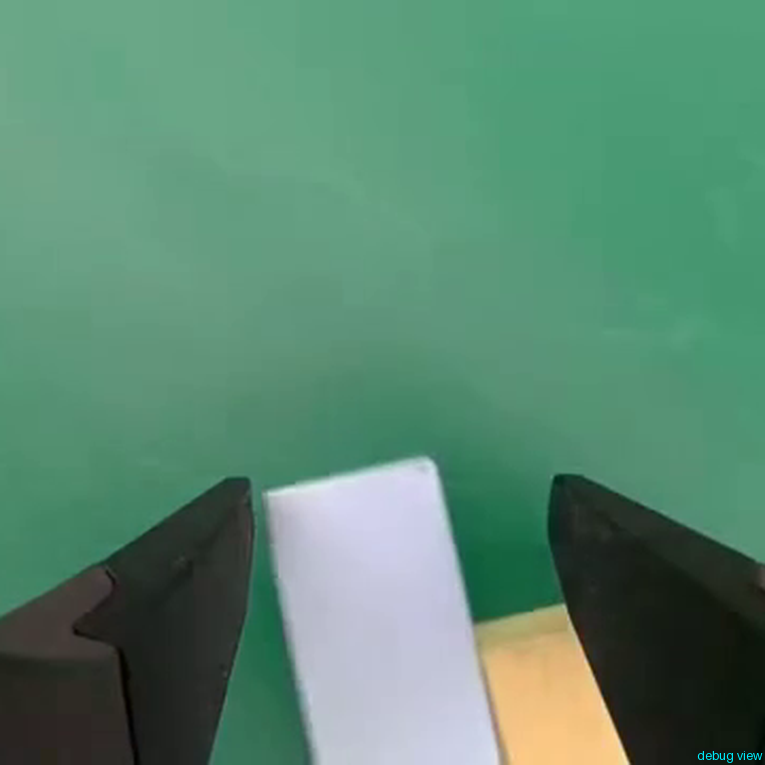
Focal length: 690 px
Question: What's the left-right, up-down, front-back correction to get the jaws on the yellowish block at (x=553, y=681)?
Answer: 24 mm right, 26 mm down and 11 mm back in the hand's frame.

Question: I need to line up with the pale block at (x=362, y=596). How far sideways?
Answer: Maybe 6 mm left.

